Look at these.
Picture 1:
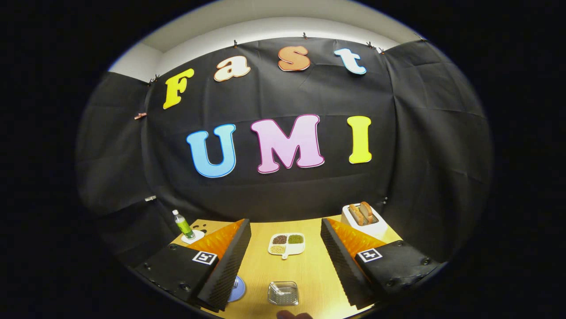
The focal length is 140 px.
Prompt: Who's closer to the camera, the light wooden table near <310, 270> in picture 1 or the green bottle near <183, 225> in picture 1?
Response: the light wooden table

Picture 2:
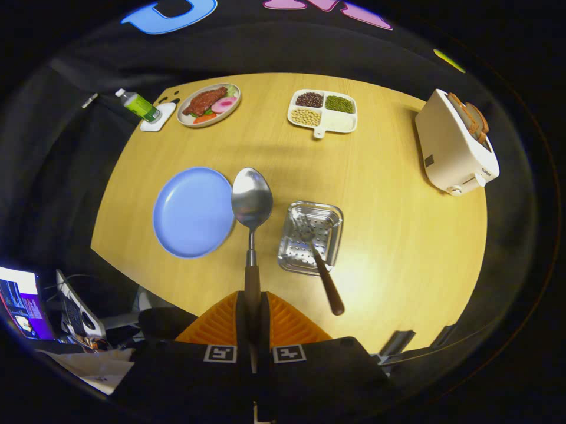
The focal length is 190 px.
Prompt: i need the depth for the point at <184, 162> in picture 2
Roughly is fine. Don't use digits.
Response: sixteen inches

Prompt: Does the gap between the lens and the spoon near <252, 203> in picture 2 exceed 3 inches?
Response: yep

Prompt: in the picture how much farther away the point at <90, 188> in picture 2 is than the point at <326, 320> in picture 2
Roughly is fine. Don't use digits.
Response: twelve inches

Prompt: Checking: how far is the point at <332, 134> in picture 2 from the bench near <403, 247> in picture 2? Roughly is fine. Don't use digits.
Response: eleven inches

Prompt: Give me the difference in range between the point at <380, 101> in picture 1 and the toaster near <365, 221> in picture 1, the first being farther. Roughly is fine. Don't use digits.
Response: twelve inches

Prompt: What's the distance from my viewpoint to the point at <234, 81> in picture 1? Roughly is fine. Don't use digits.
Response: twenty-seven inches

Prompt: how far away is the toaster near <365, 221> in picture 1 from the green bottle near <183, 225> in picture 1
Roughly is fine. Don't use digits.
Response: thirty-two inches

